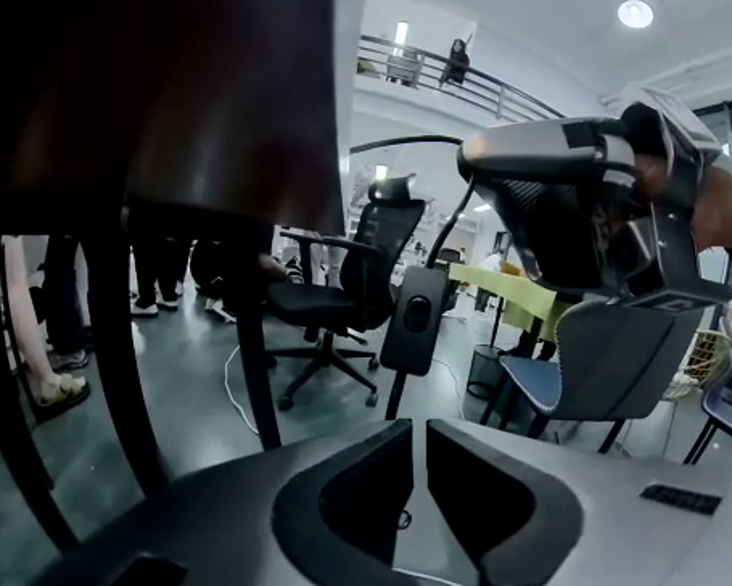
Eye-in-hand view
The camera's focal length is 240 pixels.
- is the blue-grey chair @ (615,358) nearer to camera compared to the surface at (380,396)
= Yes.
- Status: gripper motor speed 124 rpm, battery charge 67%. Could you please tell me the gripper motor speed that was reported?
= 124 rpm
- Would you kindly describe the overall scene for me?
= This is a wide-angle view of a bright indoor space with a smooth grey-green floor, several chairs and a table with a yellow-green cover. A few people are standing or crouching on the left, and someone is up on a balcony level. The dark jaws of a gripper are at the bottom, and a dark, curved object fills the upper left.
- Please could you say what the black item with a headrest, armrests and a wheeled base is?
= It is an office swivel chair.
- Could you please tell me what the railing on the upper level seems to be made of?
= Metal, by the look of it
